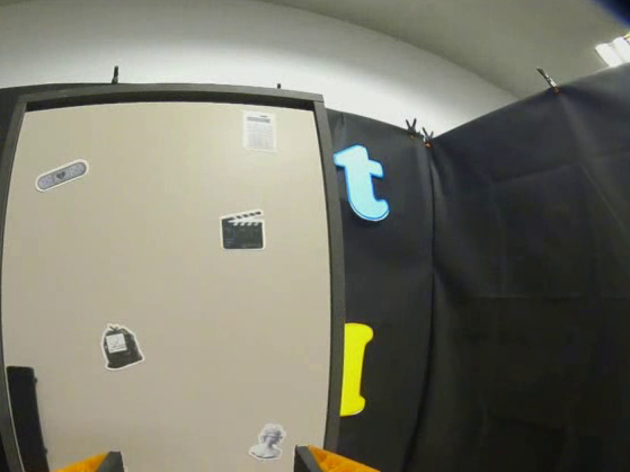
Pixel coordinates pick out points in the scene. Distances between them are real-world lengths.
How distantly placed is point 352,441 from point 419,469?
0.312m

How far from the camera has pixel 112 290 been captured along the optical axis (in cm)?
35.8

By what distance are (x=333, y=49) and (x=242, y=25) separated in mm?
397

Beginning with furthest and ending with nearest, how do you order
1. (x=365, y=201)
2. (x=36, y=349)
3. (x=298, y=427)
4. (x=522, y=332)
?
(x=365, y=201) → (x=522, y=332) → (x=298, y=427) → (x=36, y=349)

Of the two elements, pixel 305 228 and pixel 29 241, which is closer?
pixel 29 241

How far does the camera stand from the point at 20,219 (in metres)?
0.336

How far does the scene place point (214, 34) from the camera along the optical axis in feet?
3.843

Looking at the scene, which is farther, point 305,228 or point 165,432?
point 305,228

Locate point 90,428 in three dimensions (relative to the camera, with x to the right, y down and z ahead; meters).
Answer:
(-0.242, 0.247, 0.303)

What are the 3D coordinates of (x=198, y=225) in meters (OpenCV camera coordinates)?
(-0.133, -0.015, 0.415)

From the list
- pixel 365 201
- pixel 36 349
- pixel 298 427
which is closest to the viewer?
pixel 36 349

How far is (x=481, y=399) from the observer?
97.2cm

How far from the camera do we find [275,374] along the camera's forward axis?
0.404m

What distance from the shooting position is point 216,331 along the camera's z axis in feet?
1.281

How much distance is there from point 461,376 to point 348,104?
3.870ft

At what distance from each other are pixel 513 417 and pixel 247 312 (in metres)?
0.934

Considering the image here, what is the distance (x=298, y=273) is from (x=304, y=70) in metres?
1.186

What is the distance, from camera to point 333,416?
42.1 centimetres

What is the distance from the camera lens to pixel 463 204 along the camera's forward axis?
1.224 m

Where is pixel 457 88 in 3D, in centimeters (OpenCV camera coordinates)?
(82.7, -93.3, 177.0)

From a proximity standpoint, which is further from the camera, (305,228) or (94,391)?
(305,228)

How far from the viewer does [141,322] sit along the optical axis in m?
0.361

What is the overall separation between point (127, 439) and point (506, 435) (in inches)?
40.44
